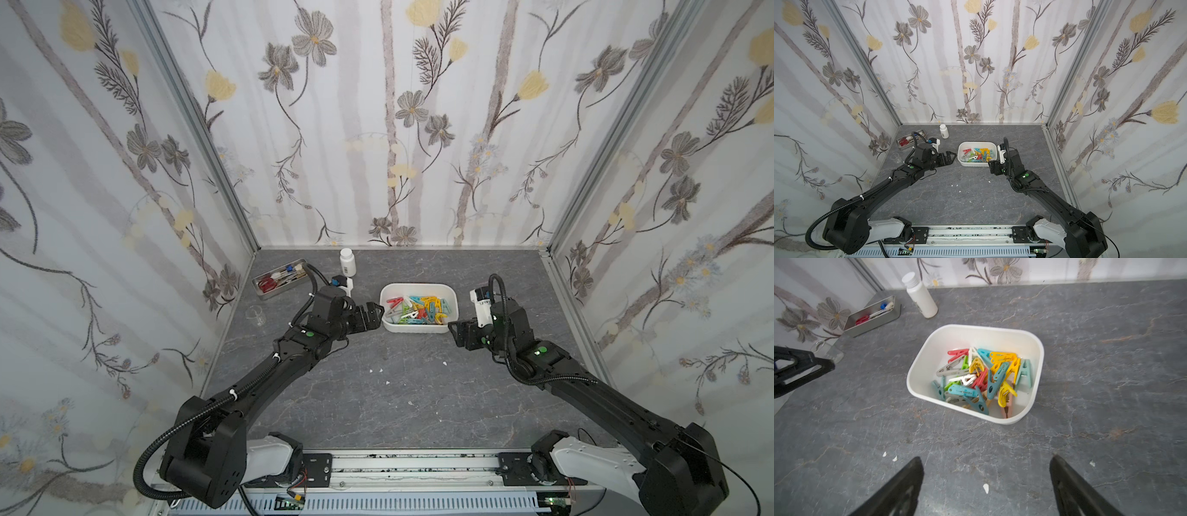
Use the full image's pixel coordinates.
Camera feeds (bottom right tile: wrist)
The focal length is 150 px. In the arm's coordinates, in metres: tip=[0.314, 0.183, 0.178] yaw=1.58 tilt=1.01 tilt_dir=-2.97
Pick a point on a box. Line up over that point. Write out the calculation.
Box: at (934, 348)
Spot straight below the gripper: (1010, 471)
Error right in the image ≈ -0.146 m
Error up in the image ≈ 0.227 m
Image right, in the arm's axes = (cos(yaw), sin(yaw)) = (cos(1.58), sin(1.58)) = (-0.009, 1.000)
Image up, in the arm's axes = (-sin(yaw), cos(yaw)) = (-1.000, -0.009)
Move = error right × image right + error up × image up = -0.146 × (-0.009, 1.000) + 0.227 × (-1.000, -0.009) = (-0.226, -0.148) m
Goal = tip + move = (0.314, 0.183) + (-0.226, -0.148) = (0.088, 0.035) m
Distance to move = √((-0.226)² + (-0.148)²) = 0.270 m
Lined up already (within 0.02 m)? 0.270 ≥ 0.02, so no
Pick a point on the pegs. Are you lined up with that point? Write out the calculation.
Pegs: at (972, 377)
Spot straight below the gripper: (1010, 471)
Error right in the image ≈ -0.059 m
Error up in the image ≈ 0.154 m
Image right, in the arm's axes = (cos(yaw), sin(yaw)) = (cos(1.58), sin(1.58)) = (-0.009, 1.000)
Image up, in the arm's axes = (-sin(yaw), cos(yaw)) = (-1.000, -0.009)
Move = error right × image right + error up × image up = -0.059 × (-0.009, 1.000) + 0.154 × (-1.000, -0.009) = (-0.153, -0.060) m
Goal = tip + move = (0.314, 0.183) + (-0.153, -0.060) = (0.161, 0.123) m
Distance to move = √((-0.153)² + (-0.060)²) = 0.164 m
Lined up (within 0.02 m)? 0.164 ≥ 0.02, so no
